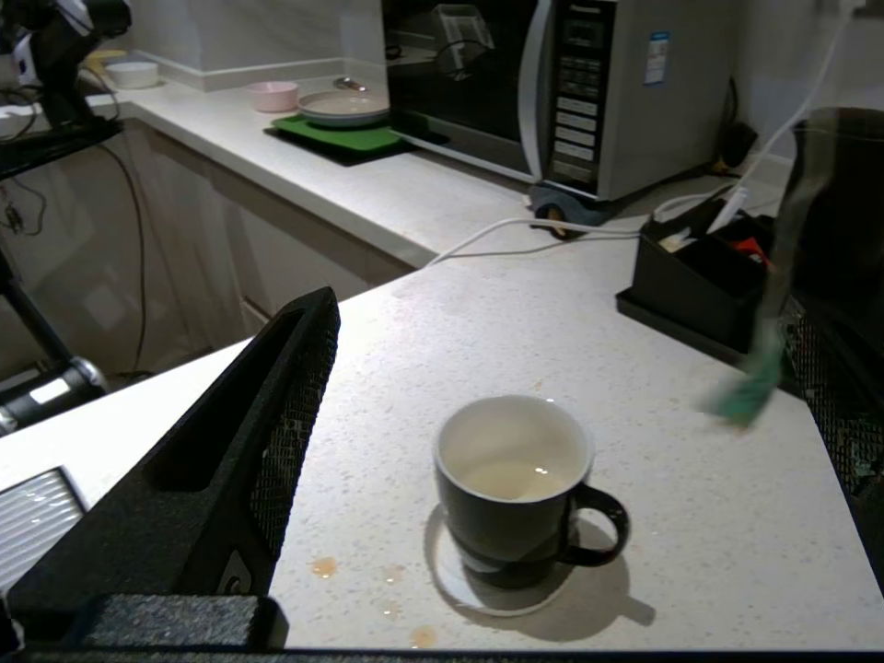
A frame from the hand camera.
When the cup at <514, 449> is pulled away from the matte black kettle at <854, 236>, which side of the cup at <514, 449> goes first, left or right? left
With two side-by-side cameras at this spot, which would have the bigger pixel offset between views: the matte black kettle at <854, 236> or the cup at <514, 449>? the cup
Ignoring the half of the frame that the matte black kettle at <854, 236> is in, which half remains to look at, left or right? left
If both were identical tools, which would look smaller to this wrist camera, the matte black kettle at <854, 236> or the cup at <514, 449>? the matte black kettle
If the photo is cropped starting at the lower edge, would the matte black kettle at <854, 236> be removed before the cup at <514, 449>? no
